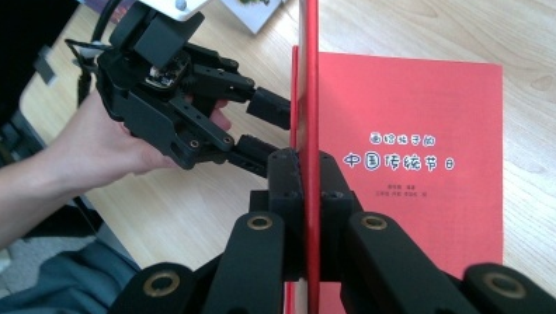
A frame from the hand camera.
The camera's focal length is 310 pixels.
- How far away from the viewer does the surface at (4, 307) sit?
A) 656 mm
B) 1972 mm
C) 378 mm
D) 1137 mm
- C
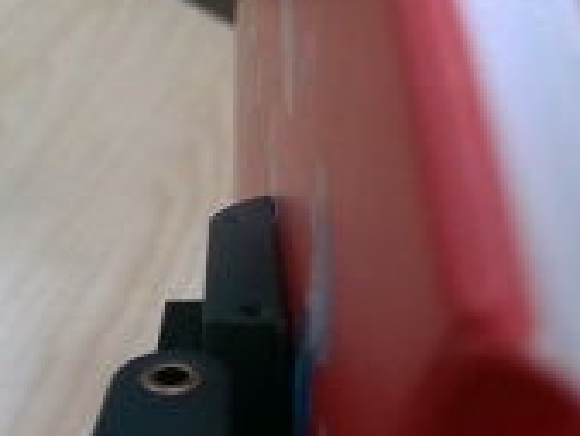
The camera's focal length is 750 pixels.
- How far away from the viewer does the surface at (138, 262) sit?
A) 1030 mm
B) 625 mm
C) 380 mm
D) 230 mm
- C
